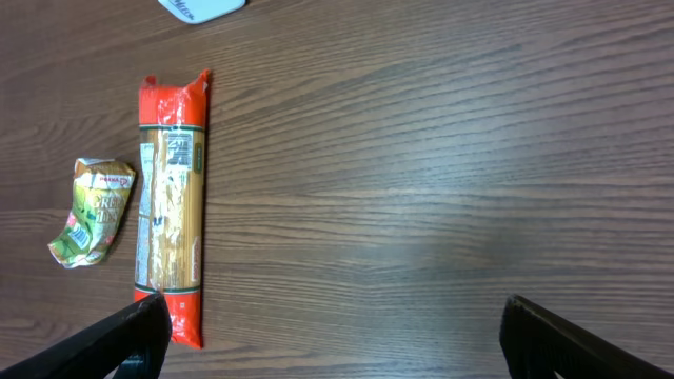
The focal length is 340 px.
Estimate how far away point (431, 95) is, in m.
0.317
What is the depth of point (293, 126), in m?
0.363
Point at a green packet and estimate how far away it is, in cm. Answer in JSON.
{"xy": [103, 177], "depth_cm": 39.9}
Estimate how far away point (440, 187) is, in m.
0.313
